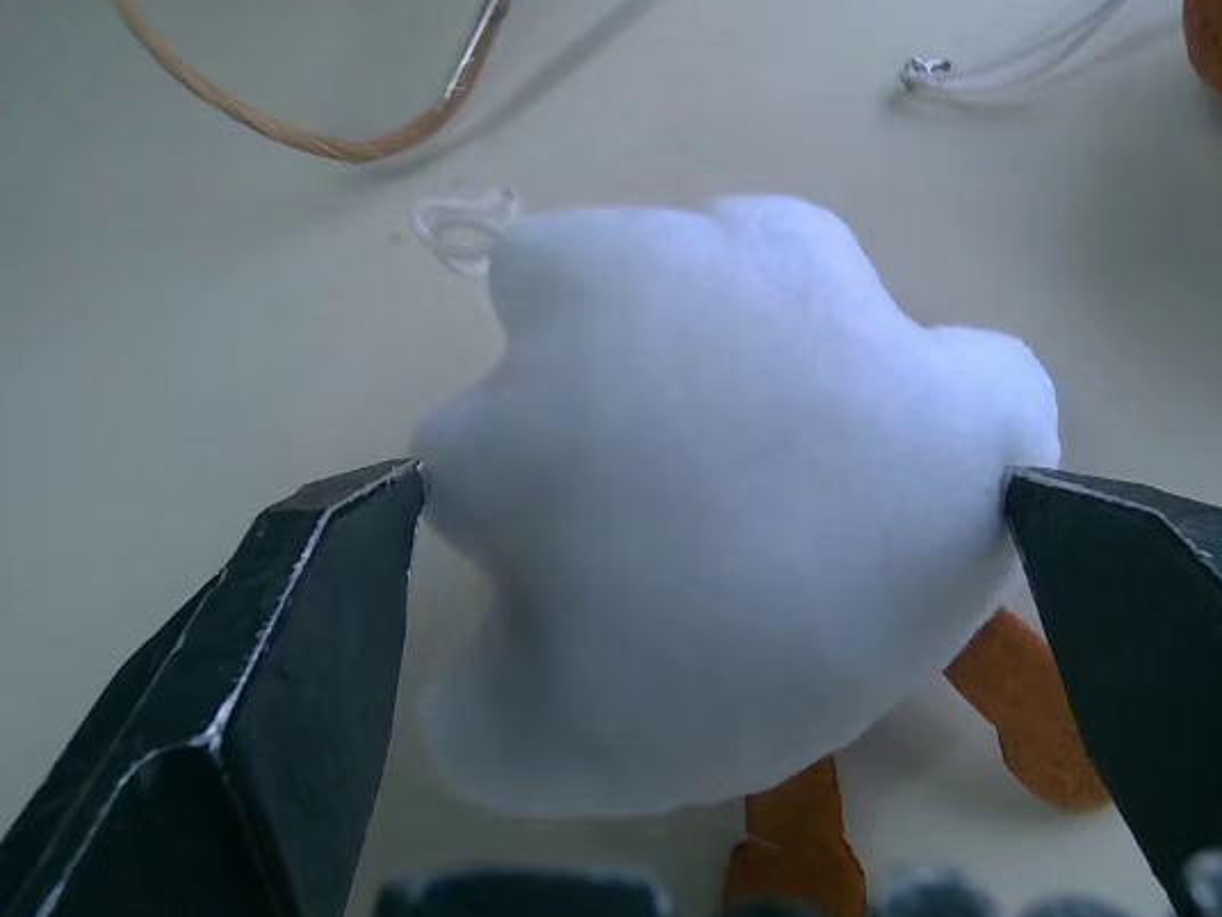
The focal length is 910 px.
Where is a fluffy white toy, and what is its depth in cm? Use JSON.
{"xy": [719, 477], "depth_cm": 9.0}
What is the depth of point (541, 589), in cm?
9.5
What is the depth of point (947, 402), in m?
0.095
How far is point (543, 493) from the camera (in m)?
0.093
